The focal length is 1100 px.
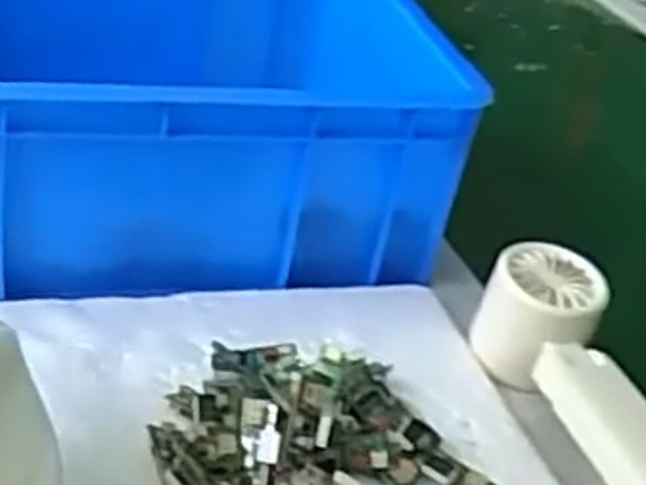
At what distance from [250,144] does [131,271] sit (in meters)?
0.096

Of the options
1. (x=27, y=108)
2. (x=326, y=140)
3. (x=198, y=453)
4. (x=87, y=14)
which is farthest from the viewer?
(x=87, y=14)

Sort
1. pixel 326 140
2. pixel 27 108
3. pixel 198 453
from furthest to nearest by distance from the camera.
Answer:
pixel 326 140 → pixel 27 108 → pixel 198 453

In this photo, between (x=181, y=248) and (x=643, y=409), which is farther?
(x=181, y=248)

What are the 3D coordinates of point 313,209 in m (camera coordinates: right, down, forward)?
(-0.005, -0.017, 0.565)

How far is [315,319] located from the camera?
0.551 meters

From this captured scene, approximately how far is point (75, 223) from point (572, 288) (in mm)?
244

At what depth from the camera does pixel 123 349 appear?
51.3cm

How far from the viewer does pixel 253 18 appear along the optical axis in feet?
2.397

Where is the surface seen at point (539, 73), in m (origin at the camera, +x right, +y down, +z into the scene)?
(0.188, -0.147, 0.972)

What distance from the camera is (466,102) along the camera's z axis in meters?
0.552

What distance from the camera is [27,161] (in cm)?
50.4

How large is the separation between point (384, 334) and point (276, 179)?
9.4 centimetres

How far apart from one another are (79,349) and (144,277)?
0.072 metres

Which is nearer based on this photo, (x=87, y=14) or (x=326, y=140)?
(x=326, y=140)

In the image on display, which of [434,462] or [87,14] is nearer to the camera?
[434,462]

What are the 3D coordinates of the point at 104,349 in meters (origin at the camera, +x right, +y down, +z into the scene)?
(-0.103, 0.050, 0.510)

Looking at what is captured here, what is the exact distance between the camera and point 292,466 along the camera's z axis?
1.428ft

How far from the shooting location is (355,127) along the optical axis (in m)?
0.541

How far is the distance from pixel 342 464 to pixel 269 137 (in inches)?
6.55

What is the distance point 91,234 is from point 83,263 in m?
0.019

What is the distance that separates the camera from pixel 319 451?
0.436 metres

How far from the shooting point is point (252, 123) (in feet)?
1.700
